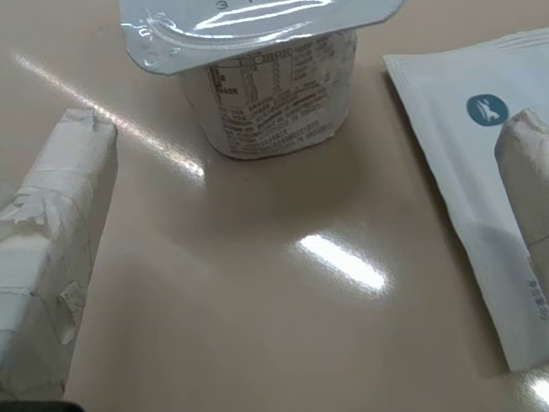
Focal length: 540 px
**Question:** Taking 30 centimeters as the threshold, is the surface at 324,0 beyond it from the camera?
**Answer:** No.

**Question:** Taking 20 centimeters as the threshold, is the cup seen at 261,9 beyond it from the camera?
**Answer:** No.

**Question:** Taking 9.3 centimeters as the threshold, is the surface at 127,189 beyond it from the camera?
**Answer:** Yes.

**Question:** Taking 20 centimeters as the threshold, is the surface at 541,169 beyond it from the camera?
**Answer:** No.

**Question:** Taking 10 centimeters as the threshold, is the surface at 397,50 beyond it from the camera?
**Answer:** Yes.

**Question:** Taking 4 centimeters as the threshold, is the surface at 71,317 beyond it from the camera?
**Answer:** Yes.

